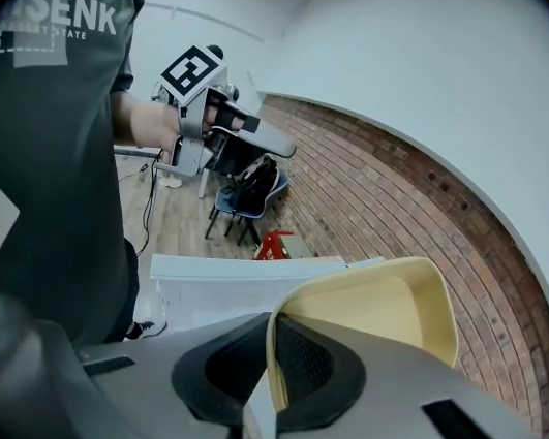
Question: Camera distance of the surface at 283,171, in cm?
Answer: 144.3 cm

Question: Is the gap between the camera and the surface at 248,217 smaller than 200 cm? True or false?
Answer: True

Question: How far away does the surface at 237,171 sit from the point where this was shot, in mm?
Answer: 230 mm

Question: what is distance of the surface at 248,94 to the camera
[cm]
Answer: 196.9 cm

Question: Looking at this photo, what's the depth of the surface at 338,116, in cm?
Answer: 98.0 cm

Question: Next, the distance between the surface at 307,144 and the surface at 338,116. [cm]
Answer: 33.1 cm

